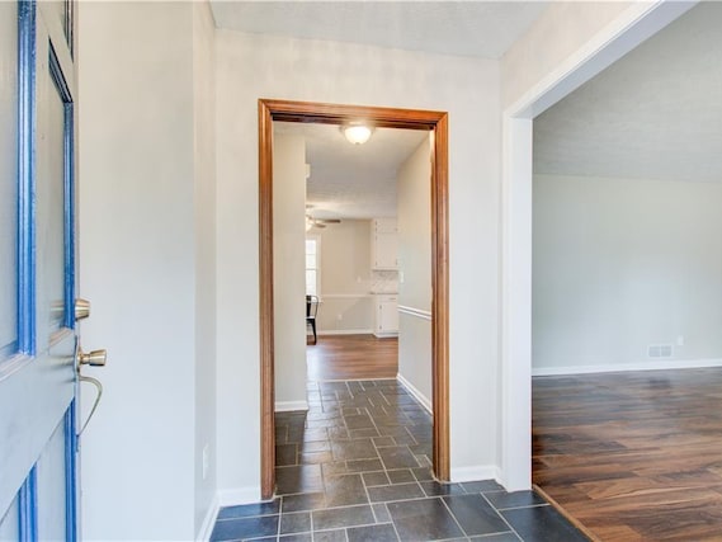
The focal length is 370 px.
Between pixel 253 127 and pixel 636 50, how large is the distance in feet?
7.23

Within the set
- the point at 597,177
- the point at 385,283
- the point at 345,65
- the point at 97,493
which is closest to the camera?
the point at 97,493

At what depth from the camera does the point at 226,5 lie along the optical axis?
1.75 m

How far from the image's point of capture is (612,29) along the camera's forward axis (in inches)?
55.0

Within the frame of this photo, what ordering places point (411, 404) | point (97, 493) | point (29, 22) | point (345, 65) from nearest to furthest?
point (29, 22) < point (97, 493) < point (345, 65) < point (411, 404)

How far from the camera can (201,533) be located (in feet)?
5.27

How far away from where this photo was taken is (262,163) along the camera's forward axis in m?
1.98

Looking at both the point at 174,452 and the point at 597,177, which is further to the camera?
the point at 597,177

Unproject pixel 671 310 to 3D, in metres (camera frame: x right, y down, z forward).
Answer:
(4.04, 0.51, 4.90)

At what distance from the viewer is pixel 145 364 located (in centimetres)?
146

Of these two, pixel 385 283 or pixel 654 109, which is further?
pixel 385 283

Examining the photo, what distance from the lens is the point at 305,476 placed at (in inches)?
88.1

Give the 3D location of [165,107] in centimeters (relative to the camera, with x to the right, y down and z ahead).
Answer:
(-78, -65, 146)

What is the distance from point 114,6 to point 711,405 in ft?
17.3

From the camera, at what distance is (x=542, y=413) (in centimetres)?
331

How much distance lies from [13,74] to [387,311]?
24.1 ft

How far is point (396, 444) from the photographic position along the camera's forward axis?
105 inches

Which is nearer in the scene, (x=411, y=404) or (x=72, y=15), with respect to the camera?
(x=72, y=15)

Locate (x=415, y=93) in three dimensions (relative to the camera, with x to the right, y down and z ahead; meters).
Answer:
(0.31, -1.02, 2.14)

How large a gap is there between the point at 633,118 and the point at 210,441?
385cm

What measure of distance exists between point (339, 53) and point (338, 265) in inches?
245

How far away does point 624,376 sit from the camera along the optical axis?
4527 mm

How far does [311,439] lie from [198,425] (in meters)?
1.37
